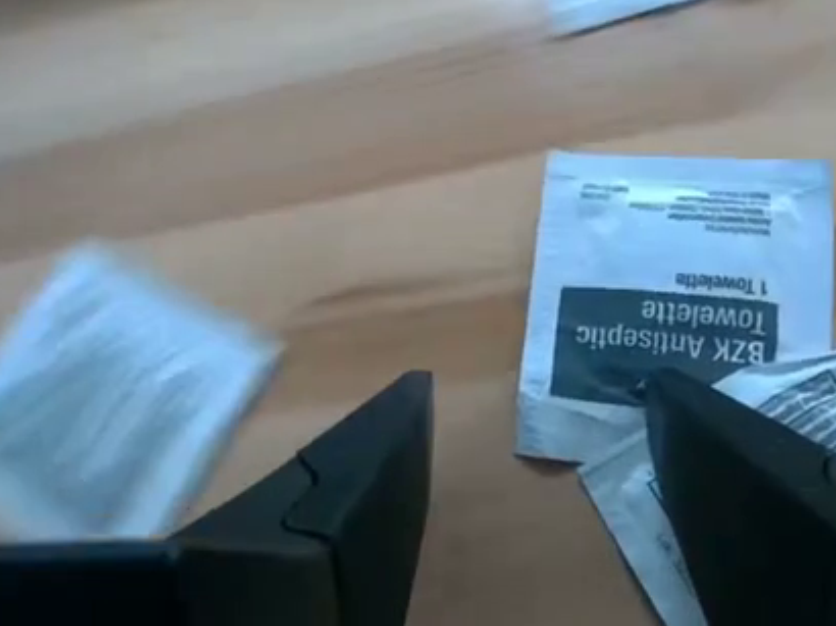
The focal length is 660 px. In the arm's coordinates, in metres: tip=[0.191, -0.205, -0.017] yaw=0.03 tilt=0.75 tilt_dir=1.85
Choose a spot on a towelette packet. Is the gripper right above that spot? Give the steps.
Towelette packet: at (669, 302)
Where the gripper would land: (548, 397)
Gap right in the picture ≈ 0.021 m
Gap up in the picture ≈ 0.015 m
Picture right, in the arm's axes = (cos(yaw), sin(yaw)) = (cos(0.03), sin(0.03)) = (1.000, 0.030)
Picture up, in the arm's axes = (-sin(yaw), cos(yaw)) = (-0.030, 1.000)
Move = gap right · picture right + gap up · picture up = 0.021 · (1.000, 0.030) + 0.015 · (-0.030, 1.000) = (0.021, 0.016) m
Target = tip + move = (0.191, -0.205) + (0.021, 0.016) = (0.212, -0.189) m
Length of the move = √(0.021² + 0.016²) = 0.026 m
Lined up (within 0.02 m)? 0.026 ≥ 0.02, so no
